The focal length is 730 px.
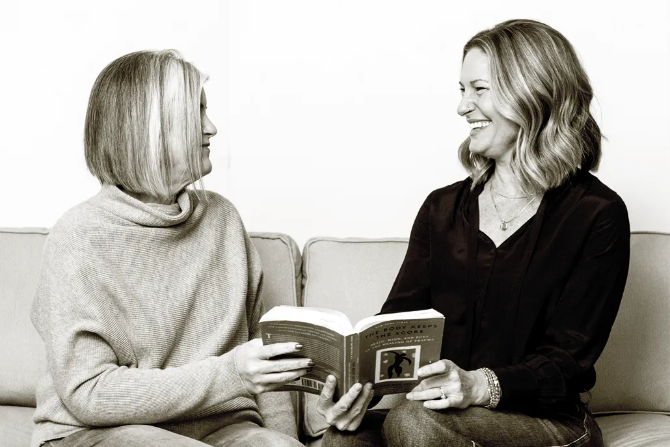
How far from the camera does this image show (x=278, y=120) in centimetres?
271

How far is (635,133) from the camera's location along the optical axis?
2.50 m

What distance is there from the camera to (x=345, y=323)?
54.0 inches

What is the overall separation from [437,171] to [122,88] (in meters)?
1.31

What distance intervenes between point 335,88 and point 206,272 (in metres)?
1.13

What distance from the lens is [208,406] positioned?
5.17 ft

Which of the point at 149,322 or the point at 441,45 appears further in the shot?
the point at 441,45

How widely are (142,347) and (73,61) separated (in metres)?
1.39

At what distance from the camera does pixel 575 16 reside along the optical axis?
8.15ft

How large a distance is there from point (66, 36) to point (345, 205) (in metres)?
1.17

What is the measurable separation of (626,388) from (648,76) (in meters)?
1.09

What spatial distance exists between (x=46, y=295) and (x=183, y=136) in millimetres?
460

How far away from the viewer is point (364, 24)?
2.63m

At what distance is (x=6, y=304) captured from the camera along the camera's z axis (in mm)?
2100

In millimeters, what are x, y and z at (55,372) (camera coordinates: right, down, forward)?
(-579, 309, 1512)

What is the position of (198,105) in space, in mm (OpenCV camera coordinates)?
(-317, -275, 1695)

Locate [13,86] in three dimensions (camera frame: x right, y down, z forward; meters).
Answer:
(-1.14, -0.49, 2.58)

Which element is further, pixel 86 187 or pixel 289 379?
pixel 86 187

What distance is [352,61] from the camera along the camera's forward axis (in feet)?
8.69

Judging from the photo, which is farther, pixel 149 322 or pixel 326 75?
pixel 326 75

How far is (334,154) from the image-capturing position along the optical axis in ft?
8.83
